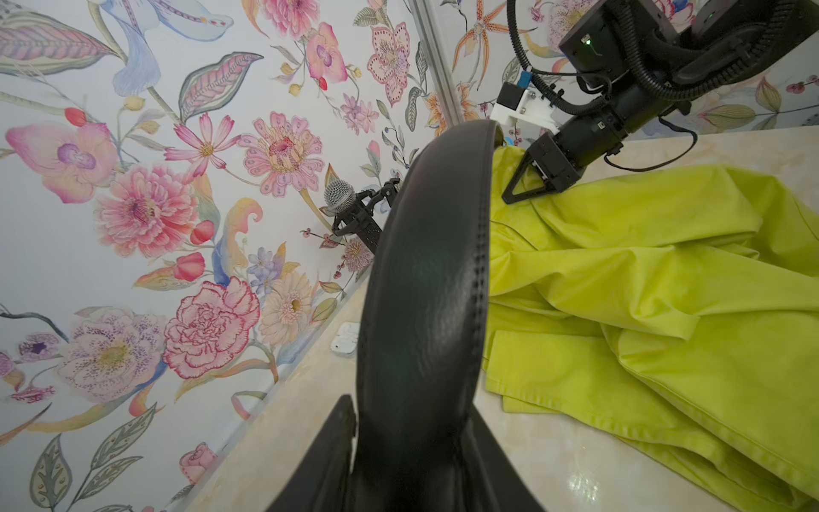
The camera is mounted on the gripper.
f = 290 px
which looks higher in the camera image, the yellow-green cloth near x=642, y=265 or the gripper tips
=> The yellow-green cloth near x=642, y=265
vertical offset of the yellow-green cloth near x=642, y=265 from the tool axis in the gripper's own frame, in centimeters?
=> 5.6 centimeters down
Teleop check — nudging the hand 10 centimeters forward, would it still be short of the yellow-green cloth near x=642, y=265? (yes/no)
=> Yes
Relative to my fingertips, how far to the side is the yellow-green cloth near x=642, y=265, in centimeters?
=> 23.9 centimeters to the right
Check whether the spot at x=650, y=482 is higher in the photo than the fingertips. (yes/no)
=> No
